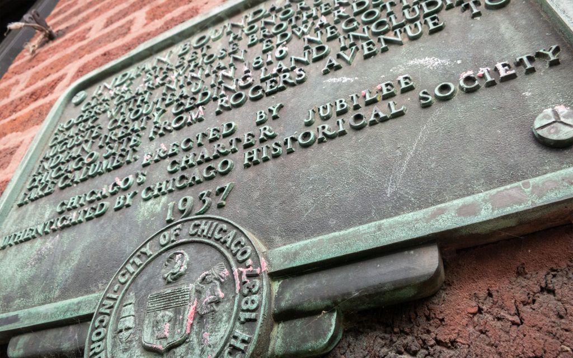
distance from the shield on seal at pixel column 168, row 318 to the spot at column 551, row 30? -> ~343 millimetres
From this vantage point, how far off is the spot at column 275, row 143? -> ~416 millimetres
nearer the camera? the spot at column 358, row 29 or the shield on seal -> the shield on seal
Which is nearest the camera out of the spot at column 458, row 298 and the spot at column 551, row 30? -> the spot at column 458, row 298
